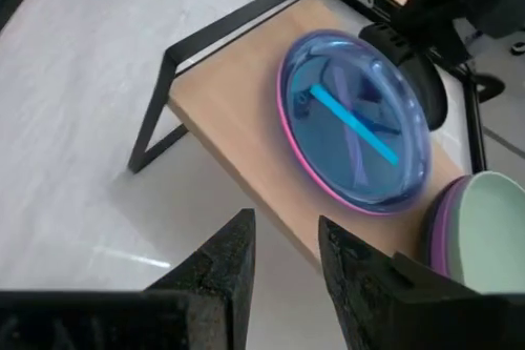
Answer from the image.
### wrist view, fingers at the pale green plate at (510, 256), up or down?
Down.

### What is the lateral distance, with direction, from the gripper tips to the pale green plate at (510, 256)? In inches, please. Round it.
Right: 8in.

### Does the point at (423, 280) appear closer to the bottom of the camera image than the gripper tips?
Yes.

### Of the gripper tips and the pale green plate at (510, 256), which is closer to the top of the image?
The gripper tips.

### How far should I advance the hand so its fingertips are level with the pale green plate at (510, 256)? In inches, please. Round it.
6in.

